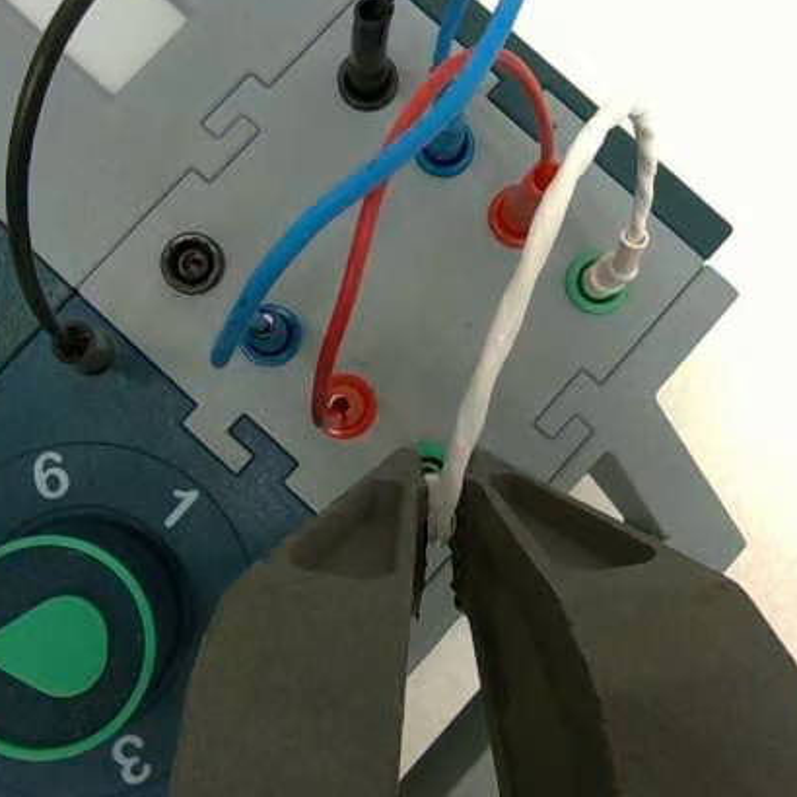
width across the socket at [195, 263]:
1.4 centimeters.
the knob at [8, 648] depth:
15.3 centimeters.
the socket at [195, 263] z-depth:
18.0 centimeters.
